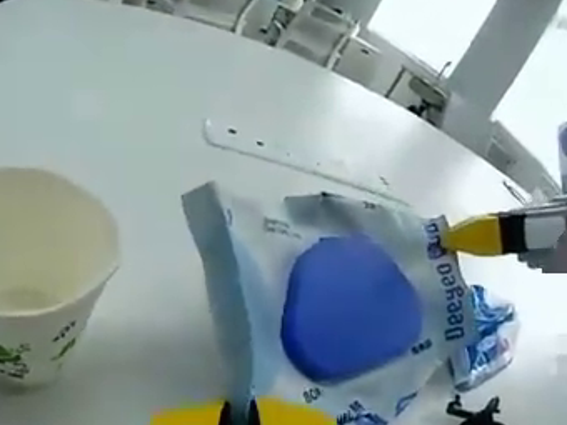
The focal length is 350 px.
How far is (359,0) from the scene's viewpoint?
402.3cm

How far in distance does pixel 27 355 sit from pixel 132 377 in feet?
0.217

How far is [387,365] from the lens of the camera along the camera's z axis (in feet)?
0.584

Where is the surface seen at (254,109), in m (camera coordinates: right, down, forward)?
(-0.037, -0.141, 0.462)

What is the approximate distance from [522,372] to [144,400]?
1.376 ft

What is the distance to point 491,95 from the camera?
92.80 inches

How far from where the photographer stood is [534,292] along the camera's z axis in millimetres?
534

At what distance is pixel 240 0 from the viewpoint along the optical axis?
2.365 meters

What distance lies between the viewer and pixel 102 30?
48.3 centimetres

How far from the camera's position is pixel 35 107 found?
0.860 feet

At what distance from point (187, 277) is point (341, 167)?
0.949ft

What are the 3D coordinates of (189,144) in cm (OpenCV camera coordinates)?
(-8.9, -6.7, 32.4)

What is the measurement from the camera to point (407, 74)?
2820 millimetres

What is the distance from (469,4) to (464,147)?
2.555m

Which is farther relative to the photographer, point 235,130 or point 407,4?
point 407,4

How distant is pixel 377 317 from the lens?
0.614 feet

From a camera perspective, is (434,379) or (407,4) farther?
(407,4)

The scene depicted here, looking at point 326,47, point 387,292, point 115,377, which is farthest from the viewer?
point 326,47

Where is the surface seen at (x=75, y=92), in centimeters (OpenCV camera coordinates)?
(-21.4, -13.3, 30.9)

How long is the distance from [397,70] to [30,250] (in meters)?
3.582

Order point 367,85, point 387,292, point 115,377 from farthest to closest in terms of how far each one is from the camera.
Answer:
point 367,85 → point 387,292 → point 115,377

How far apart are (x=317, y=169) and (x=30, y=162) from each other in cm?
30.1

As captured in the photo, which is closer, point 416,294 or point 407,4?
point 416,294
